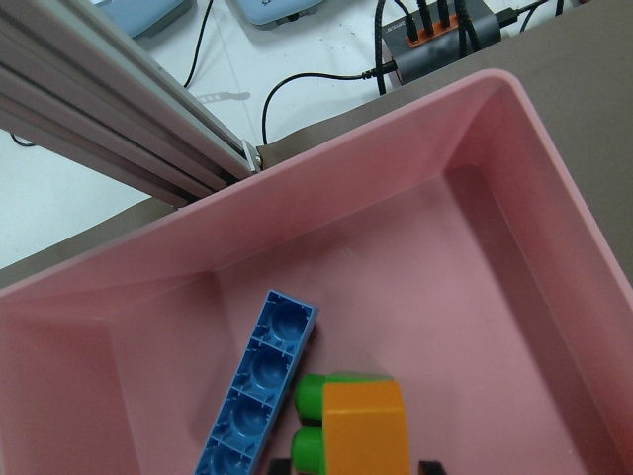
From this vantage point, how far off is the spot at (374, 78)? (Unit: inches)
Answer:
17.9 inches
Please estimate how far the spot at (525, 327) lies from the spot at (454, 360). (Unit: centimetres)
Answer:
4.8 centimetres
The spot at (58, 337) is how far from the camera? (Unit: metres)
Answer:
0.310 metres
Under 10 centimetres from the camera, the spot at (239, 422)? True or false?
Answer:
false
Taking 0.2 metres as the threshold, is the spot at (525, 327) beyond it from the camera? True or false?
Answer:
true
